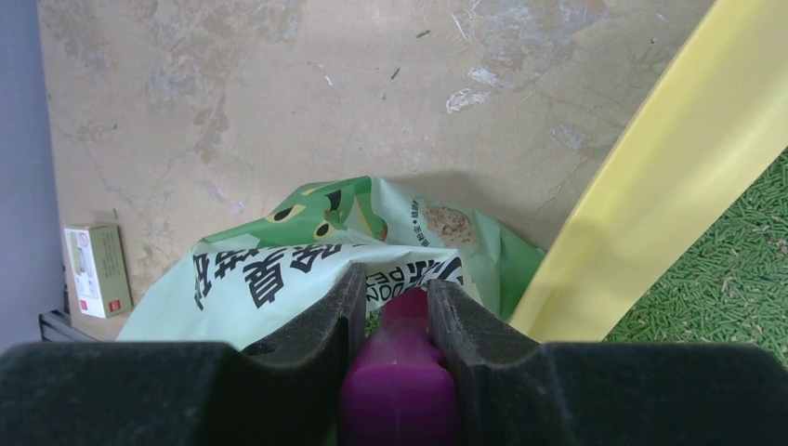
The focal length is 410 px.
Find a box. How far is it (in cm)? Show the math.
Pixel: (91, 239)
Edge pixels: (90, 225), (106, 317)
Apparent size = √((106 − 90)² + (317 − 225)²) = 93 px
Real size ≈ 11.4 cm
Depth = focal length × real size / apparent size = 410 × 11.4 / 93 = 50.3 cm
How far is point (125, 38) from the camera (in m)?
0.423
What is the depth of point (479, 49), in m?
0.278
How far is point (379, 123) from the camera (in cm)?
32.1
